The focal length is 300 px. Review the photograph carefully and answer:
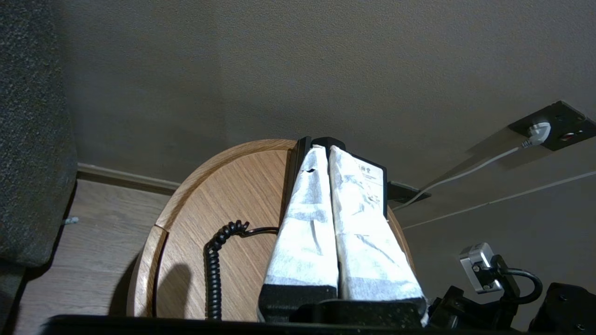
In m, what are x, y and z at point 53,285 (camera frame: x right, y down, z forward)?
(-0.595, 0.274, 0.714)

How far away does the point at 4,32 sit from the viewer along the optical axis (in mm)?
256

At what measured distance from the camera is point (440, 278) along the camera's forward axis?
3.486ft

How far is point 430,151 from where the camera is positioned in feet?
2.15

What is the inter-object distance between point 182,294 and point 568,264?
2.786 feet

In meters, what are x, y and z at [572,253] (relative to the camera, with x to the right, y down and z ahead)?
(0.627, 0.194, 0.709)

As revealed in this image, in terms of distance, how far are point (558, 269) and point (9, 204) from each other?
104.9cm

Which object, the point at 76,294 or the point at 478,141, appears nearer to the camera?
the point at 478,141

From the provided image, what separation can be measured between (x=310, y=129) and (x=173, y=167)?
1.263 ft

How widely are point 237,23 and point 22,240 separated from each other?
437mm

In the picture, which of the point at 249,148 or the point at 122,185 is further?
the point at 122,185

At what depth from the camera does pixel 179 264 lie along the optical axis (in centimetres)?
33.1

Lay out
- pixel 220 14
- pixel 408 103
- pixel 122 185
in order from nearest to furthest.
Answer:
1. pixel 220 14
2. pixel 408 103
3. pixel 122 185

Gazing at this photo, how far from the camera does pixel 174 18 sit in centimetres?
35.8

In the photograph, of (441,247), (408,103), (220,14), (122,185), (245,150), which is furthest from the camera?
(441,247)

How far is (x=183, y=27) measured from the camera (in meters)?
0.37

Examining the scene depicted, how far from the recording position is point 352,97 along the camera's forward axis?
496 millimetres

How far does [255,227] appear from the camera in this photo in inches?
15.47

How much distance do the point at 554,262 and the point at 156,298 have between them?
87.5cm

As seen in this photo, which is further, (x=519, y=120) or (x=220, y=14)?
(x=519, y=120)

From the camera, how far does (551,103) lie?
0.49m

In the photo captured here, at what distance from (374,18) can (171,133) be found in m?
0.44

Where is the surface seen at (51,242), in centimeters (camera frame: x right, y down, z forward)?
(-50.6, 14.5, 60.4)
